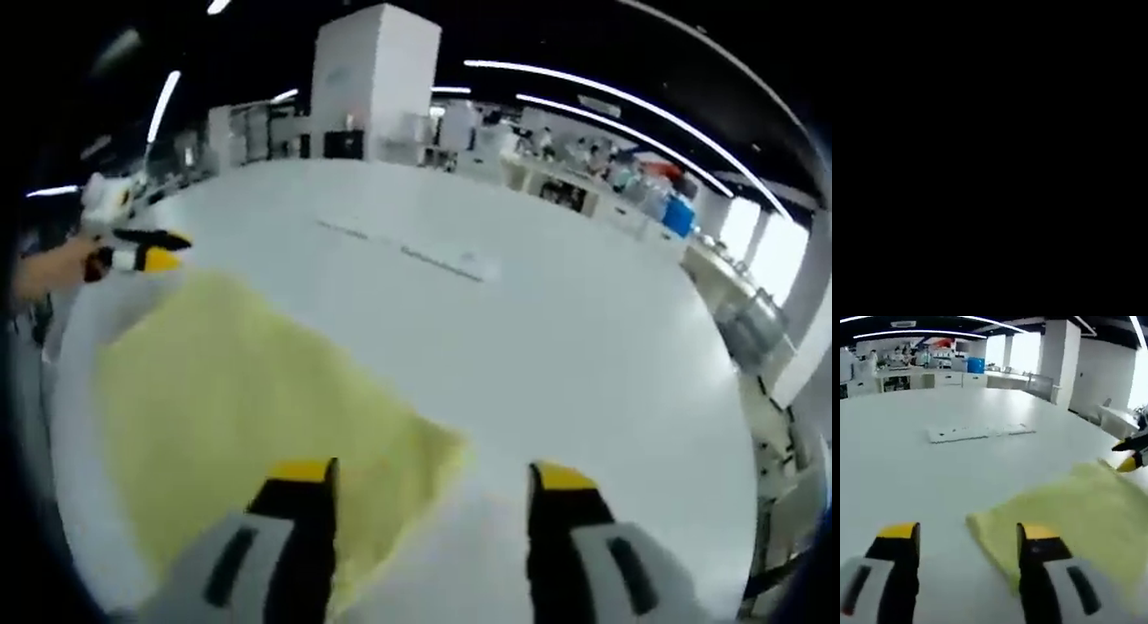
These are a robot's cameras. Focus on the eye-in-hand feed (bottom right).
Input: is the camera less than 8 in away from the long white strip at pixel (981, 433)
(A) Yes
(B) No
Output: B
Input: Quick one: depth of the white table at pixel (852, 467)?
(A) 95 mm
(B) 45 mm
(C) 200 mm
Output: C
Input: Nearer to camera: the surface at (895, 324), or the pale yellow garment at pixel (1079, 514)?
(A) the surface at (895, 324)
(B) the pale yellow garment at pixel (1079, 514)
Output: B
